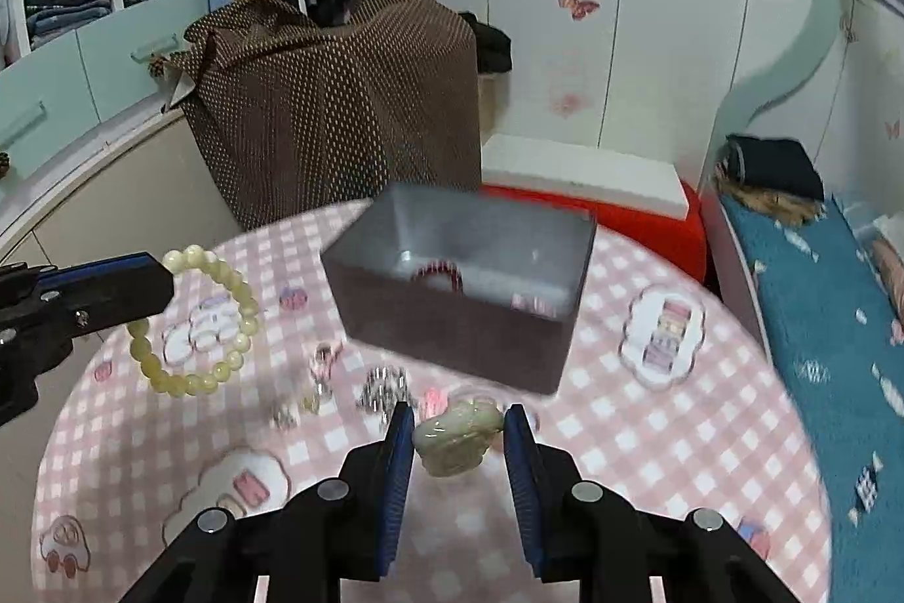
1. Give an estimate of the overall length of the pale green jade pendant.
around 3.2 cm
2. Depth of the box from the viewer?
around 20.7 cm
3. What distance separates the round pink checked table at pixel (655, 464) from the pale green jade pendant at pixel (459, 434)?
around 13.7 cm
